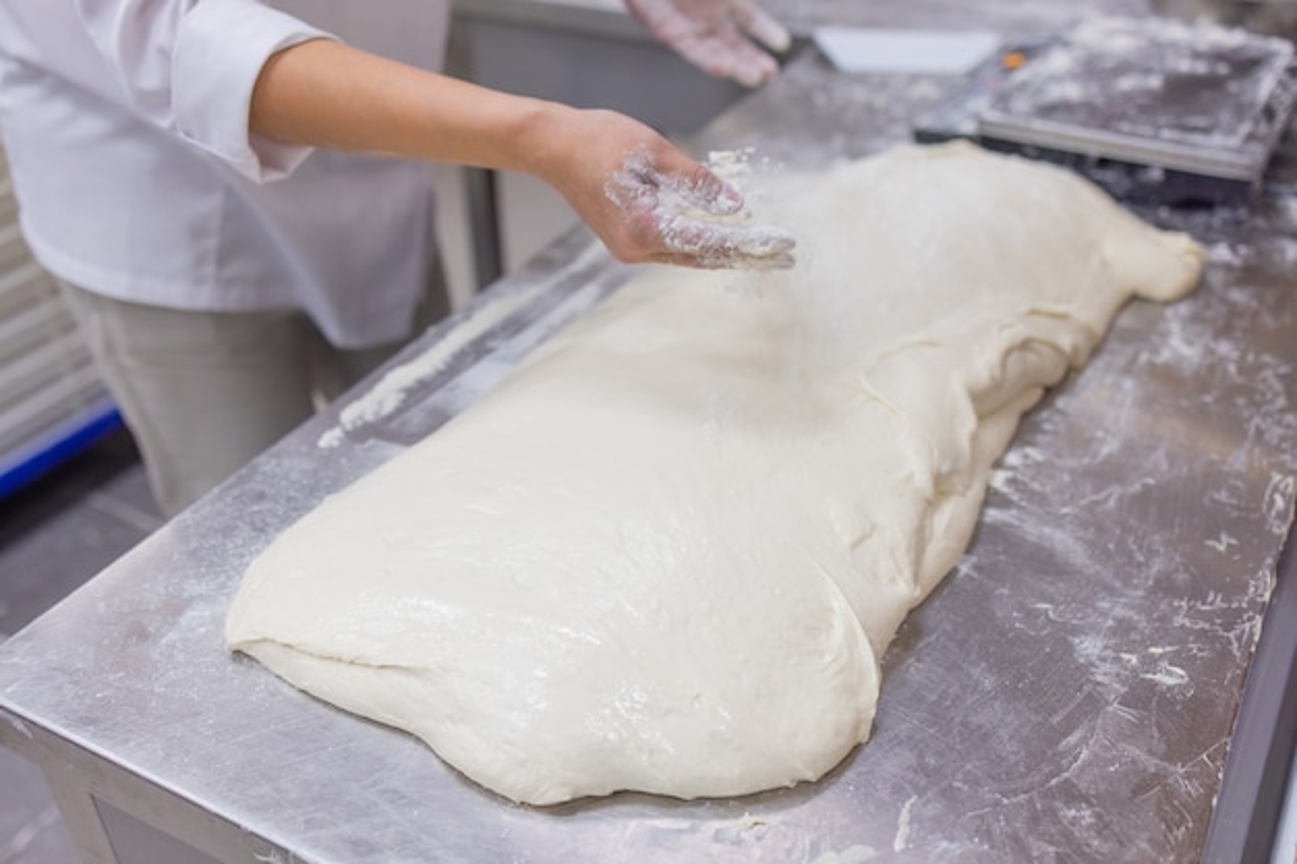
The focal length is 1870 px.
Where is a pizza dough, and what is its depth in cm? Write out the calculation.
Location: (707, 494)
Opposite edges: (351, 709), (1130, 220)
Apparent size = sqrt((1130 - 351)^2 + (709 - 220)^2) = 920 px
Actual size ≈ 65.0 cm
Distance = focal length * actual size / apparent size = 1870 * 65.0 / 920 = 132.1 cm
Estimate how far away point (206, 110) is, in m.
1.35
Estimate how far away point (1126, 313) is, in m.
1.70
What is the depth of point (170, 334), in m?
1.67
